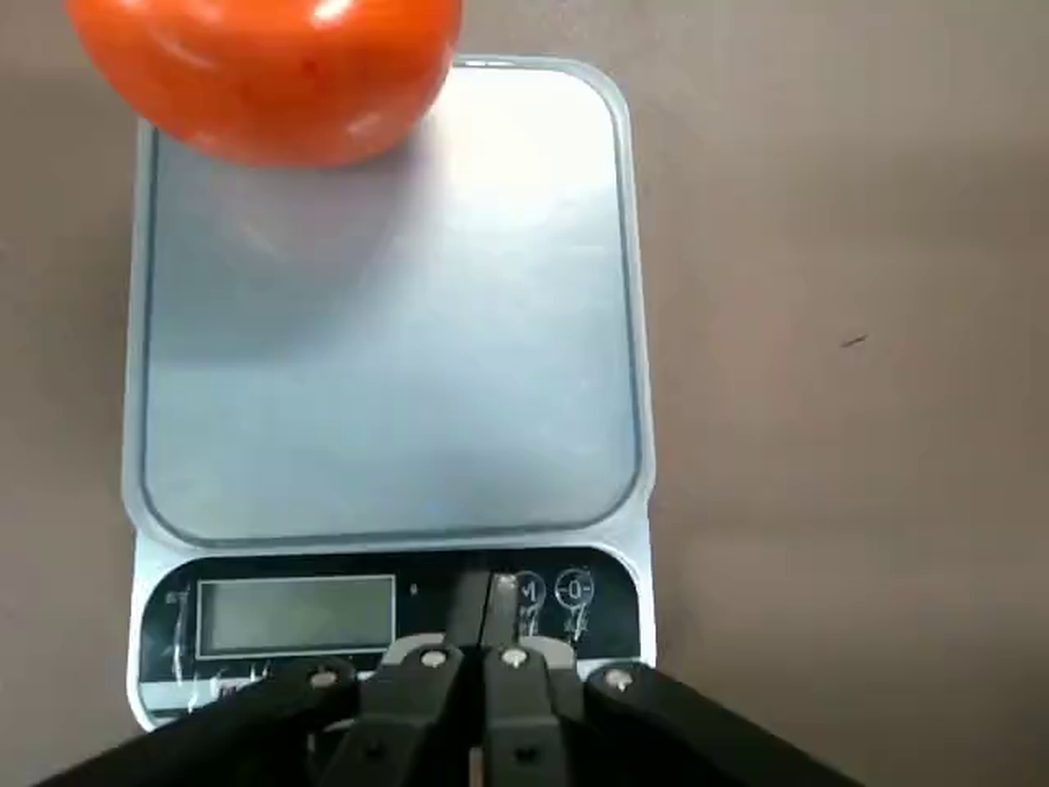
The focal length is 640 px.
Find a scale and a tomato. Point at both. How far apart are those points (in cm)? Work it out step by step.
Scale: at (387, 327), depth ≈ 17.7 cm
Tomato: at (261, 72), depth ≈ 12.5 cm
Offset across the image ≈ 4.7 cm
Depth offset = 17.7 − 12.5 = 5.2 cm
Distance = √(offset across the image² + depth offset²) = √(4.7² + 5.2²) = 7.0 cm
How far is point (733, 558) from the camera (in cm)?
21.5
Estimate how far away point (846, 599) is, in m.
0.217
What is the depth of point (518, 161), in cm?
18.8
